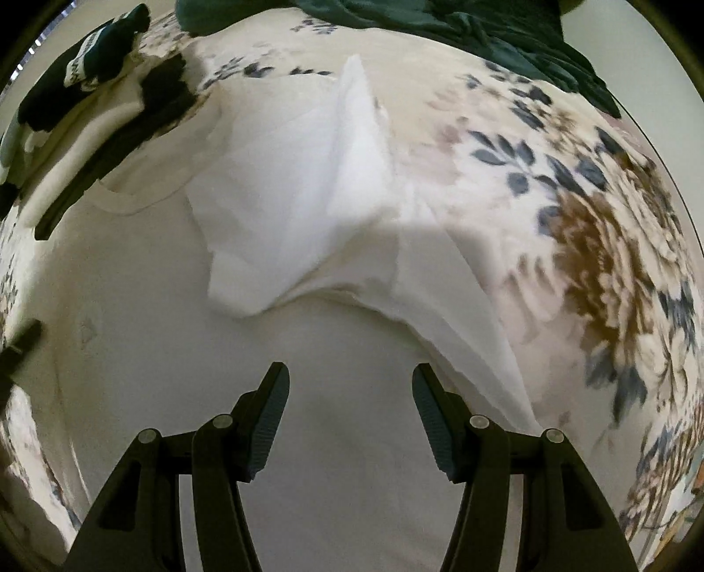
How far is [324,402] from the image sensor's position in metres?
0.139

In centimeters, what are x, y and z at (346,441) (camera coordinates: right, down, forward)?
(-0.2, 7.8, 13.4)

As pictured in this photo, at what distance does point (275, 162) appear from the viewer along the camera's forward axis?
17.4cm

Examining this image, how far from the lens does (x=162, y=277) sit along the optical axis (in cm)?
16.0

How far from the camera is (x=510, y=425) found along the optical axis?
126 mm

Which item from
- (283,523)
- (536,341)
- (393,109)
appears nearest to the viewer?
(283,523)

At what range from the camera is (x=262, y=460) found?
2.89 inches

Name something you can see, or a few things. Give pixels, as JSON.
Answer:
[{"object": "floral bedspread", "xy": [593, 219]}]

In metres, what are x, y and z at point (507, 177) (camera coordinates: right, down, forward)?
(0.123, -0.095, 0.170)

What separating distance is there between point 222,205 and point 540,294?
0.744ft

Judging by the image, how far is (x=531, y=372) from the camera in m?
0.139

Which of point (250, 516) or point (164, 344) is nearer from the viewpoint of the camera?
point (250, 516)

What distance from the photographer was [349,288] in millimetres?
149

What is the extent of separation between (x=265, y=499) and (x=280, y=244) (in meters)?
0.157

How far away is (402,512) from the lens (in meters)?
0.122

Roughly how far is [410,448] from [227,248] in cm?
16.4

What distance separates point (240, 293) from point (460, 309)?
0.127 m

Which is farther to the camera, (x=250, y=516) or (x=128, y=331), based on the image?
(x=128, y=331)
